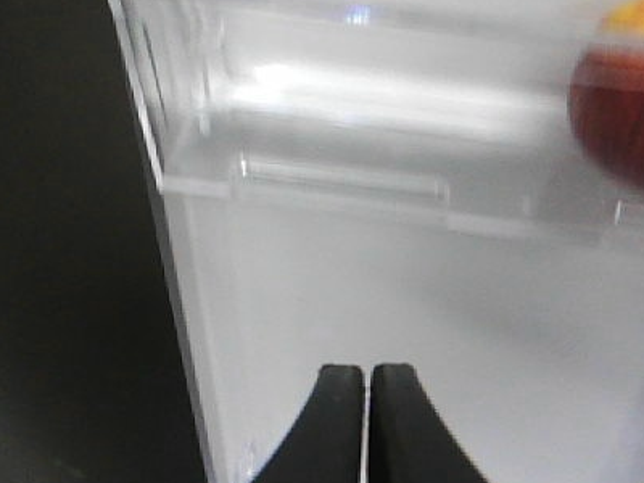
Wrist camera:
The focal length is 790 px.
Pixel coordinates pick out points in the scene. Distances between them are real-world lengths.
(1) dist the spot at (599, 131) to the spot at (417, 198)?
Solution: Estimated: 3 inches.
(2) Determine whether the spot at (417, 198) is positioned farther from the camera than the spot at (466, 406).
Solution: No.
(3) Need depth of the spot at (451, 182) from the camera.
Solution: Around 12 inches.
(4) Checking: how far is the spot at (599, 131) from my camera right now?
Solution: About 11 inches.
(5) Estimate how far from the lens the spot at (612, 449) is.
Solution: About 19 inches.
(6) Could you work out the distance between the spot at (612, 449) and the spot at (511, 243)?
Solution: ~7 inches
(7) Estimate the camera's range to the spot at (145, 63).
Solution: About 11 inches from the camera.
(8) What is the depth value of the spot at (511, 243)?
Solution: That's 14 inches.
